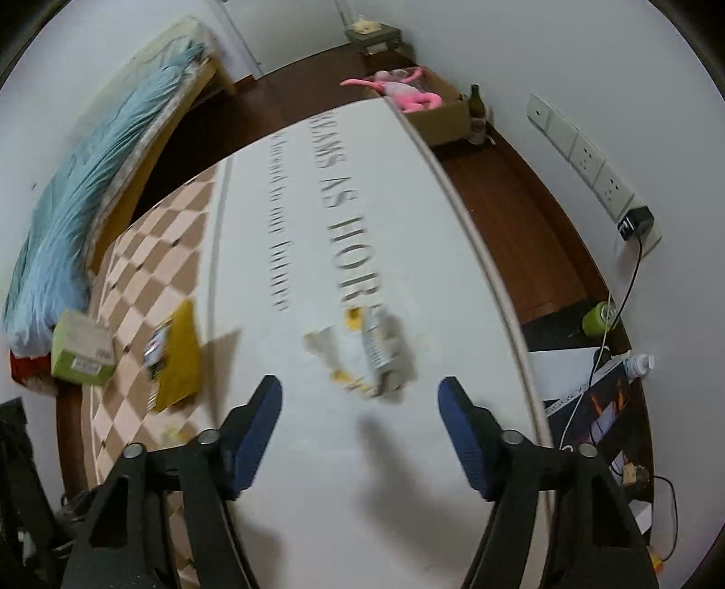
pixel of the pink toy	(x=412, y=96)
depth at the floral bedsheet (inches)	floral bedsheet not found
the yellow snack bag range from camera (inches)	6.6
estimated depth of point (x=392, y=87) (inches)	29.7
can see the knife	no
